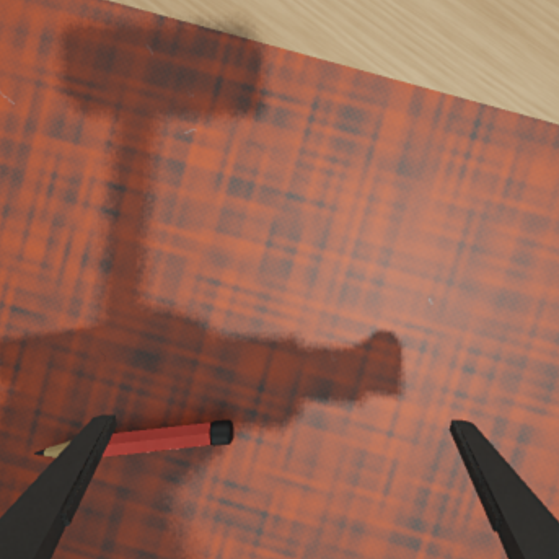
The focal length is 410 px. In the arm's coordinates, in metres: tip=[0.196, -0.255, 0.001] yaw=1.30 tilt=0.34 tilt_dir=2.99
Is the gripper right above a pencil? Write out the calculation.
Pencil: pixel (162, 439)
Where the gripper would land: (289, 355)
Gap right in the picture ≈ -0.054 m
Gap up in the picture ≈ -0.035 m
Picture right, in the arm's axes = (cos(yaw), sin(yaw)) = (cos(1.30), sin(1.30)) = (0.267, 0.964)
Picture up, in the arm's axes = (-sin(yaw), cos(yaw)) = (-0.964, 0.267)
Move = gap right · picture right + gap up · picture up = -0.054 · (0.267, 0.964) + (-0.035) · (-0.964, 0.267) = (0.019, -0.061) m
New position = tip + move = (0.196, -0.255) + (0.019, -0.061) = (0.215, -0.316) m
Length of the move = √(0.019² + (-0.061)²) = 0.064 m
Lined up (within 0.02 m)? 0.064 ≥ 0.02, so no
